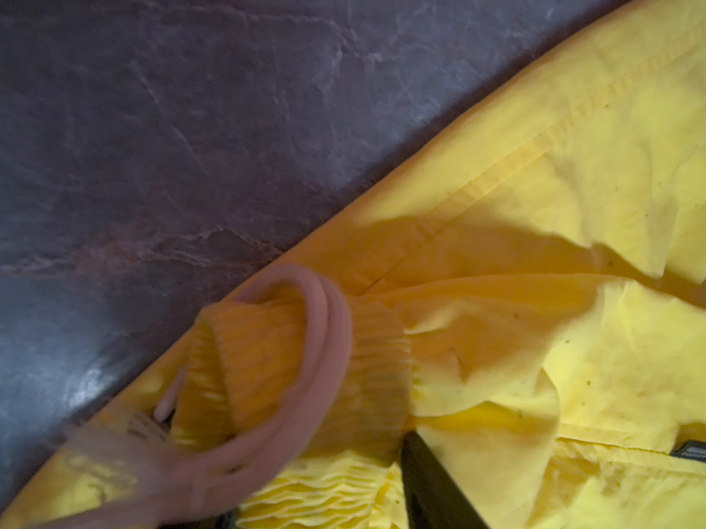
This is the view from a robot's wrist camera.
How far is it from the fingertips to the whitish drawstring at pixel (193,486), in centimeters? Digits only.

3.9

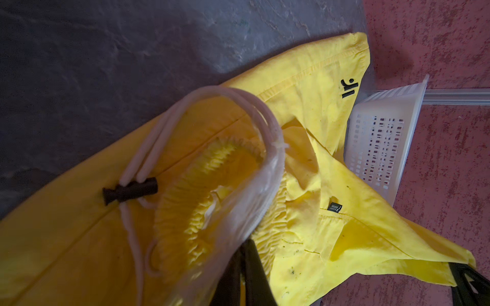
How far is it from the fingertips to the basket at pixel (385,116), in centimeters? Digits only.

36.6

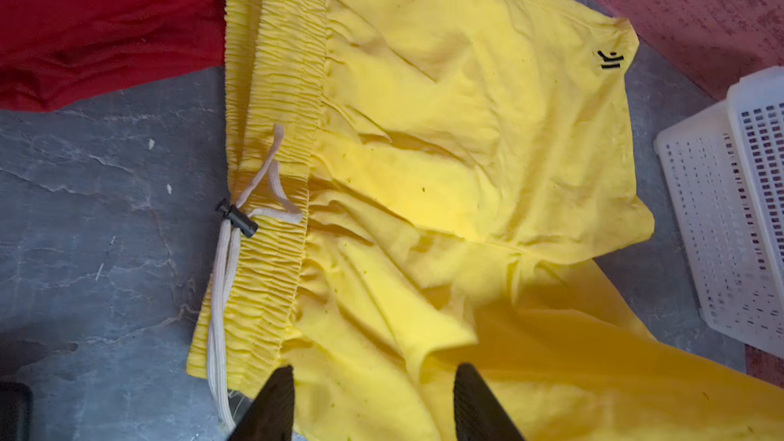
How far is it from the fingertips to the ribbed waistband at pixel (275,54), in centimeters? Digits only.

19.8

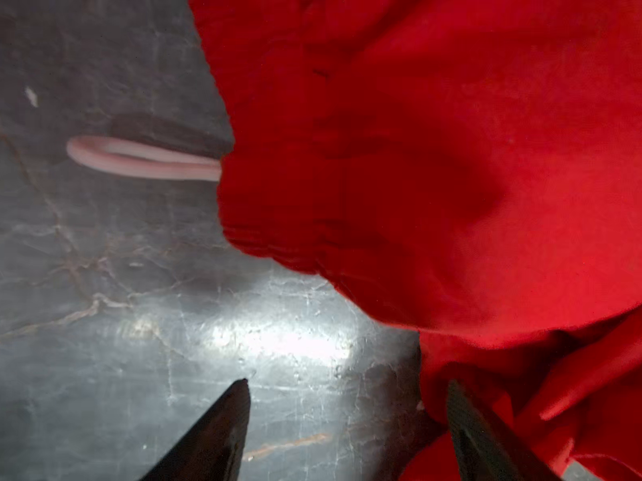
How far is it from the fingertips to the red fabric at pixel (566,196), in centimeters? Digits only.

9.2

